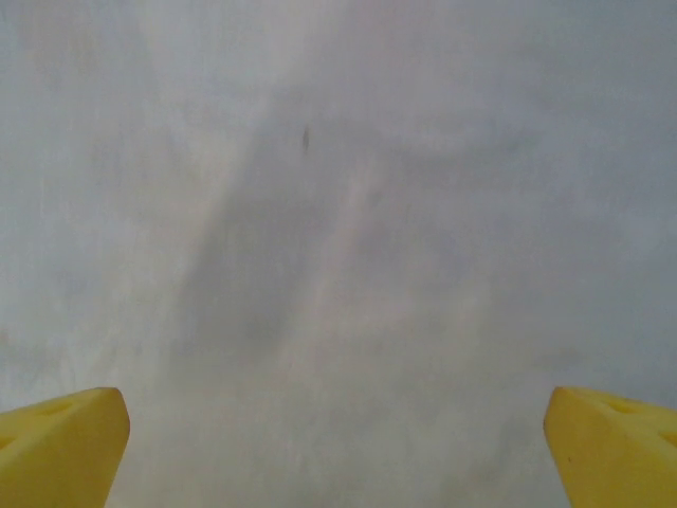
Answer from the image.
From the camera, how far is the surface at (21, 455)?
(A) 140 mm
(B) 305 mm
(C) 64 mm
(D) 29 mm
C
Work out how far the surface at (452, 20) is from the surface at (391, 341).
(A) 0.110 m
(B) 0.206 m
B
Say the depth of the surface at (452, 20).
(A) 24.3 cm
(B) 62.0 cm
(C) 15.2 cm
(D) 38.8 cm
A
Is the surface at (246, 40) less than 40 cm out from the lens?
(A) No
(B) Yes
B
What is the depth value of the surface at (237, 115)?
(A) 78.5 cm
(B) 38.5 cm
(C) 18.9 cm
C
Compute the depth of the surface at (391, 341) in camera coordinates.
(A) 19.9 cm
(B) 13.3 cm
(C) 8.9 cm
B
